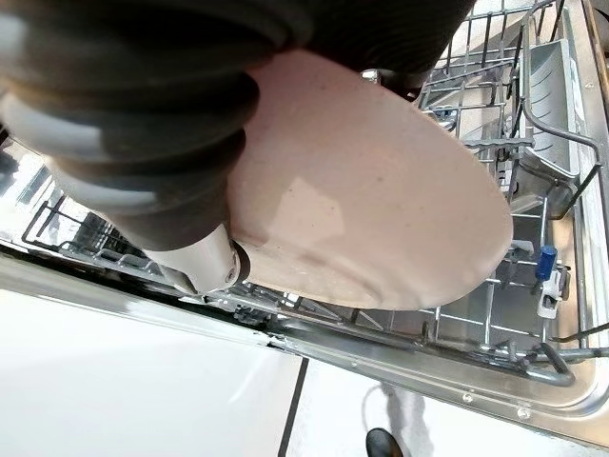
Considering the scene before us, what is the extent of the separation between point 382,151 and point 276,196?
0.037 m

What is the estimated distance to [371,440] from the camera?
0.858m

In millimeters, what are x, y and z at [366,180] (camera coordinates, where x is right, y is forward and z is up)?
(24, 96, 21)

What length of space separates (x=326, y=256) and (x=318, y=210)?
0.026 meters

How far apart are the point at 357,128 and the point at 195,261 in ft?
0.207

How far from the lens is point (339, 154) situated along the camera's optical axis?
9.0 centimetres

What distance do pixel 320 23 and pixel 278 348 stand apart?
50.7 centimetres

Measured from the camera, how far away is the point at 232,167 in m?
0.072

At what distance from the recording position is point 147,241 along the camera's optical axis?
83 mm

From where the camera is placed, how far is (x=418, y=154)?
0.281 feet

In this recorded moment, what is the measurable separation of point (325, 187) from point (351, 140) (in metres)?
0.018

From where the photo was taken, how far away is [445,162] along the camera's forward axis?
0.284ft

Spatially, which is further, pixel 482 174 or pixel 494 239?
pixel 494 239

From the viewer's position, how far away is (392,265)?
12.7 cm

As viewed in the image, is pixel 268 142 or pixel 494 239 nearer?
pixel 268 142

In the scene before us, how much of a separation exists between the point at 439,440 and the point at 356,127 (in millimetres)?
954

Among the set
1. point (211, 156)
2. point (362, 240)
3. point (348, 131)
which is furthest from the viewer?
point (362, 240)

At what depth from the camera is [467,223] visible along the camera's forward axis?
0.110m

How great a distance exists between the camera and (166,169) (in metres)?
0.061

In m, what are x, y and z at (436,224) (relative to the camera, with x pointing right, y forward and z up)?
(0.053, 0.109, 0.007)

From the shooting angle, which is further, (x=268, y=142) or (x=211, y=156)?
(x=268, y=142)

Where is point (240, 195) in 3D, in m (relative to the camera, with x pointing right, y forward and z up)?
(-0.018, 0.106, 0.017)

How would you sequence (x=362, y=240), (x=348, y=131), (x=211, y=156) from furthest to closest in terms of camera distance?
(x=362, y=240)
(x=348, y=131)
(x=211, y=156)
